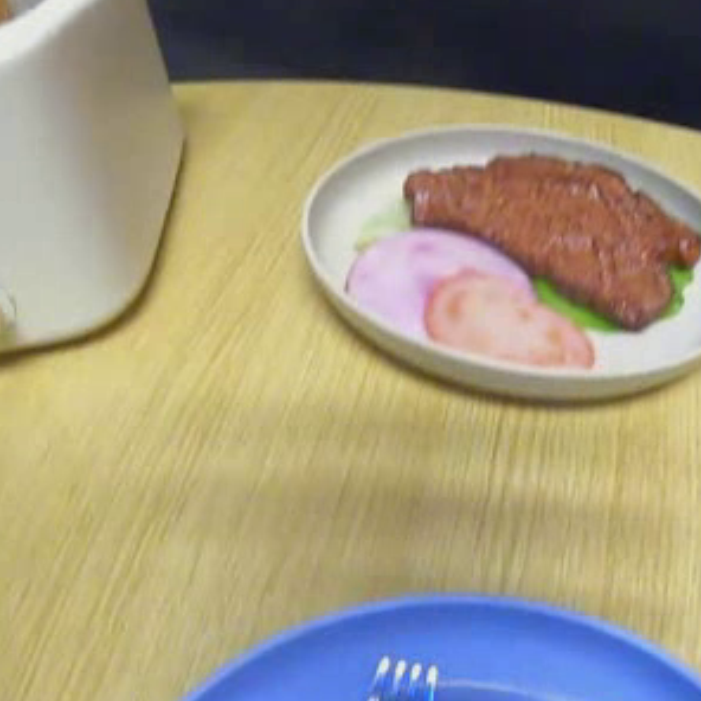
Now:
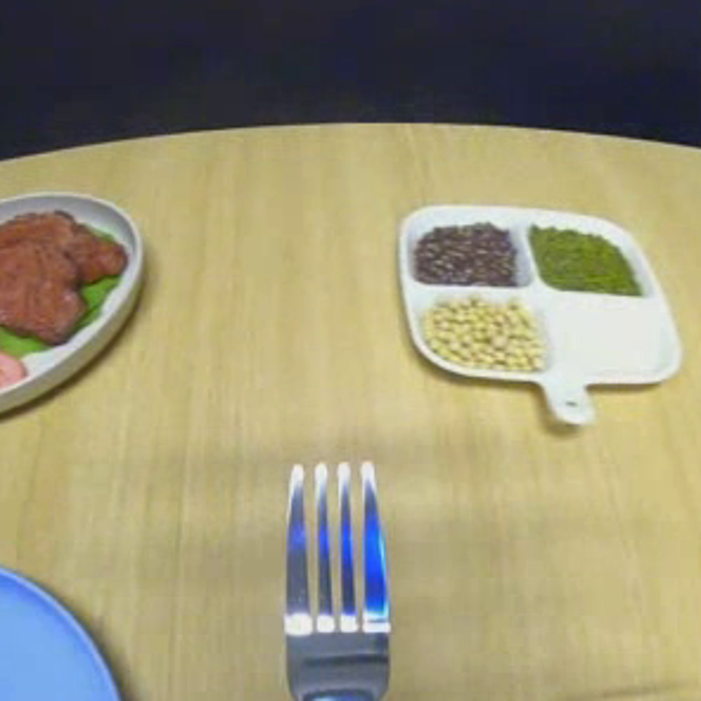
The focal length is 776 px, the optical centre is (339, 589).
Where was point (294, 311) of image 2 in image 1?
out of view
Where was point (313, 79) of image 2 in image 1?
out of view
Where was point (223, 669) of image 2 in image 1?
out of view
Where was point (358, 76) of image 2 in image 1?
out of view
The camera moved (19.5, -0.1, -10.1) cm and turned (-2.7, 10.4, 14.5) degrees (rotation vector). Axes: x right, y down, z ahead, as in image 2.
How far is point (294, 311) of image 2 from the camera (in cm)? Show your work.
In image 1: out of view, so can't triangulate
Estimated depth ~ 41.8 cm
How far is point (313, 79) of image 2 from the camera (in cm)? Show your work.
In image 1: out of view, so can't triangulate
Estimated depth ~ 52.6 cm
